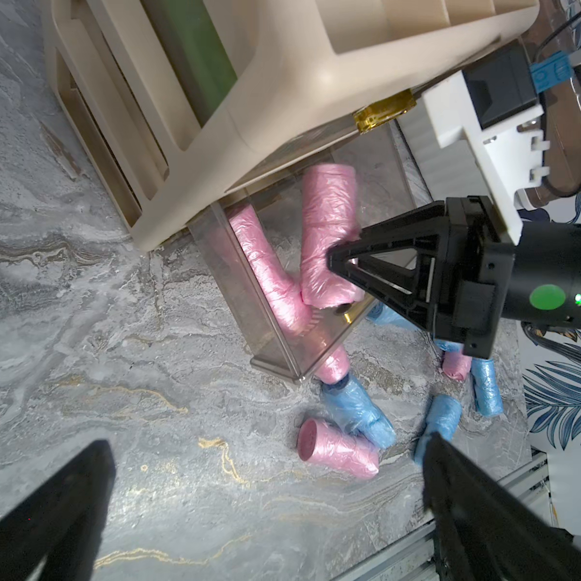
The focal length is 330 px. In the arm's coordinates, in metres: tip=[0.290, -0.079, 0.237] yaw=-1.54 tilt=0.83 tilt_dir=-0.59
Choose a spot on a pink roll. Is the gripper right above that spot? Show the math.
Pink roll: at (328, 204)
Spot straight below the gripper: (131, 376)
Offset right in the image ≈ 0.109 m
Offset up in the image ≈ 0.127 m
Image right, in the arm's axes = (cos(yaw), sin(yaw)) = (cos(-1.54), sin(-1.54)) = (0.031, -1.000)
Image up, in the arm's axes = (-sin(yaw), cos(yaw)) = (1.000, 0.031)
Move = offset right · image right + offset up · image up = 0.109 · (0.031, -1.000) + 0.127 · (1.000, 0.031) = (0.130, -0.105) m
Goal = tip + move = (0.290, -0.079) + (0.130, -0.105) = (0.420, -0.184) m
Length of the move = √(0.130² + (-0.105)²) = 0.167 m
Lined up (within 0.02 m)? 0.167 ≥ 0.02, so no
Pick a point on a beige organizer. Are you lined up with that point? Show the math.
Beige organizer: at (322, 57)
Spot straight below the gripper: (131, 376)
Offset right in the image ≈ -0.003 m
Offset up in the image ≈ 0.103 m
Image right, in the arm's axes = (cos(yaw), sin(yaw)) = (cos(-1.54), sin(-1.54)) = (0.031, -1.000)
Image up, in the arm's axes = (-sin(yaw), cos(yaw)) = (1.000, 0.031)
Move = offset right · image right + offset up · image up = -0.003 · (0.031, -1.000) + 0.103 · (1.000, 0.031) = (0.103, 0.006) m
Goal = tip + move = (0.290, -0.079) + (0.103, 0.006) = (0.393, -0.073) m
Length of the move = √(0.103² + 0.006²) = 0.103 m
Lined up (within 0.02 m)? 0.103 ≥ 0.02, so no
